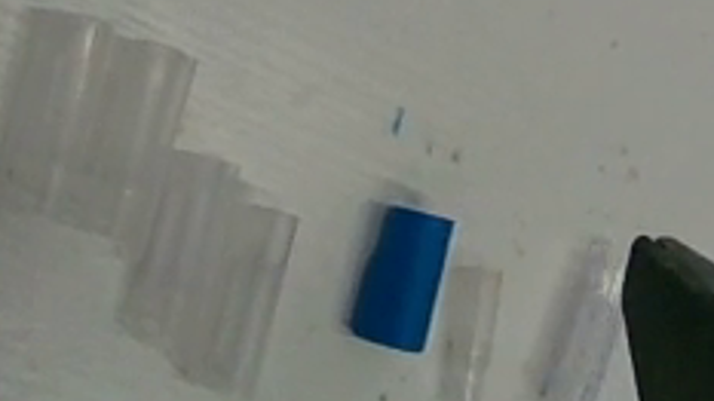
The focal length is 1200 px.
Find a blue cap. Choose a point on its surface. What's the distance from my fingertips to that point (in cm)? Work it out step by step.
Where the fingertips would meet: at (299, 255), depth ≈ 14.8 cm
Blue cap: at (399, 277), depth ≈ 26.5 cm
Forward = object depth - fingertip depth = 26.5 - 14.8 = 11.7 cm
Right of the fingertips ≈ 1.6 cm
Down from the fingertips ≈ 2.4 cm
Straight-line distance = √(forward² + right² + down²) = √(11.7² + 1.6² + 2.4²) = 12.1 cm
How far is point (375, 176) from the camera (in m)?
0.272
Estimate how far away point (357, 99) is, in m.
0.269
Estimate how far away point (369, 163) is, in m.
0.272
